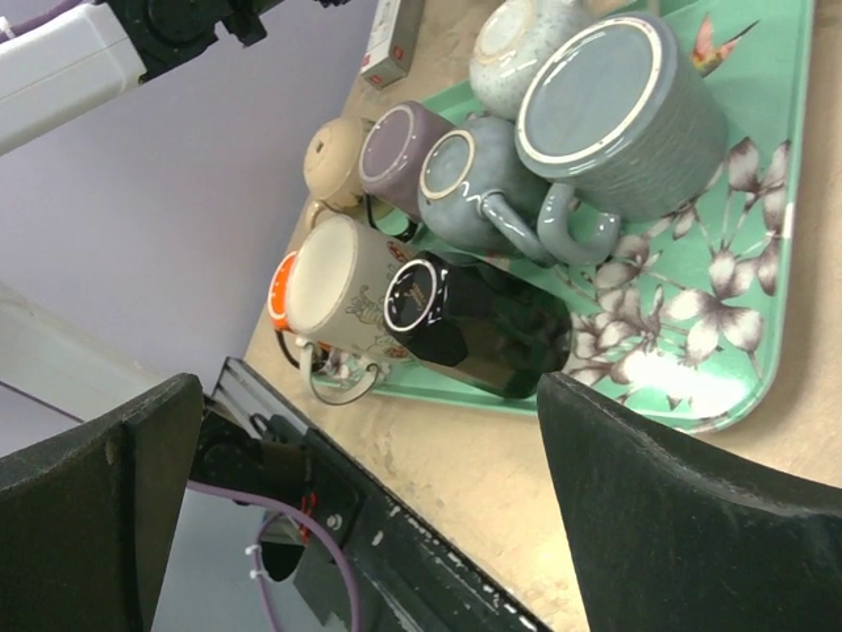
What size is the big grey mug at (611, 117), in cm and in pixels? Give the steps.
Physical size: about 12.0 cm
Endpoints: (565, 45), (670, 210)
Size in the image = sqrt((670 - 565)^2 + (210 - 45)^2) = 196 px
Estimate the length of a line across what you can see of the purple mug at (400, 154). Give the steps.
Physical size: about 8.3 cm
Endpoints: (384, 202), (419, 103)
Size in the image = sqrt((419 - 384)^2 + (202 - 103)^2) = 105 px
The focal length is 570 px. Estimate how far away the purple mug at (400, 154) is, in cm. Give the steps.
Depth = focal length * physical size / size in the image = 570 * 8.3 / 105 = 45.1 cm
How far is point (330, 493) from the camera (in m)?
0.532
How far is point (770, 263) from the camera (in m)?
0.303
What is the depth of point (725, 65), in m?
0.356
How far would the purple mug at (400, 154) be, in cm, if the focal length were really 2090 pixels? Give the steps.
Depth = focal length * physical size / size in the image = 2090 * 8.3 / 105 = 165.2 cm
